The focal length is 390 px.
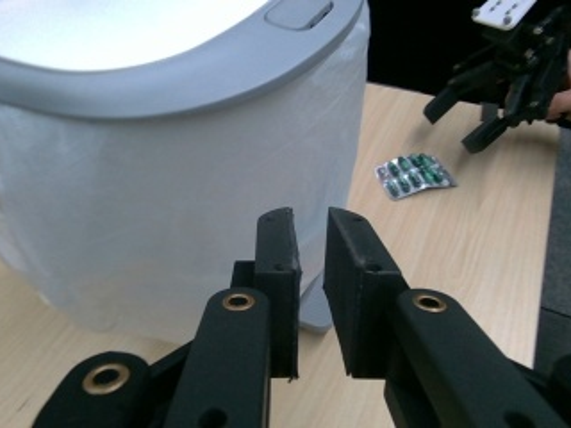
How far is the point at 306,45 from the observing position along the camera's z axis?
0.158 metres

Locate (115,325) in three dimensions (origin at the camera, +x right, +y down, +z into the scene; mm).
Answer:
(-104, 68, 232)

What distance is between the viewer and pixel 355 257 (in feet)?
0.273

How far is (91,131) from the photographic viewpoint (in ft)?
0.471

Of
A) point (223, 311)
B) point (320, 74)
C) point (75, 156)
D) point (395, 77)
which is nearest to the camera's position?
point (223, 311)

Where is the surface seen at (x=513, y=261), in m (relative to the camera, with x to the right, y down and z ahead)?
(0.215, 0.045, 0.371)

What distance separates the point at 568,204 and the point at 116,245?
146.9 cm

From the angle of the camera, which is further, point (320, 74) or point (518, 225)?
point (518, 225)

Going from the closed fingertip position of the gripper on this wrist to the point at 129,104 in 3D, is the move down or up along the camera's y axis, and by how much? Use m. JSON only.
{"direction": "up", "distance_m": 0.047}

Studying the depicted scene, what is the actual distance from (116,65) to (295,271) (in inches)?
4.51

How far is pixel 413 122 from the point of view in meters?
0.530

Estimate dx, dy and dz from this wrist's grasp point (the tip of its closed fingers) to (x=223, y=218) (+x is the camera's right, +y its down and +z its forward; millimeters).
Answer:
(-36, -5, 72)

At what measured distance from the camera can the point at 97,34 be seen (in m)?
0.164

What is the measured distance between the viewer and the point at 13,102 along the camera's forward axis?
5.77 inches

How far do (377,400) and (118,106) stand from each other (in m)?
0.271

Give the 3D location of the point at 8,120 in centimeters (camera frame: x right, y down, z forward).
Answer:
(-11.0, -3.7, 15.0)

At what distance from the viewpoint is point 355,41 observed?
0.189 m

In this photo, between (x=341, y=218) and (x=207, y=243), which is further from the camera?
(x=207, y=243)

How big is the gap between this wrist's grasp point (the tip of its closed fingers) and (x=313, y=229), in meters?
0.126

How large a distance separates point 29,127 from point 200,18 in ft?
0.278

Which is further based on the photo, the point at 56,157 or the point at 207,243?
the point at 207,243

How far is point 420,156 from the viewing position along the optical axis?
1.522 ft

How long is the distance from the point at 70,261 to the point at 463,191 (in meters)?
0.396

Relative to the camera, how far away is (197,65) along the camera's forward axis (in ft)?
0.471

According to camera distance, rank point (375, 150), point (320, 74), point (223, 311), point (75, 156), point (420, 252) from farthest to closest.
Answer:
1. point (375, 150)
2. point (420, 252)
3. point (320, 74)
4. point (75, 156)
5. point (223, 311)

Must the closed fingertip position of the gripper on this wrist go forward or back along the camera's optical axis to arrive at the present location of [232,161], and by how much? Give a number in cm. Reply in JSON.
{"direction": "forward", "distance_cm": 5.2}
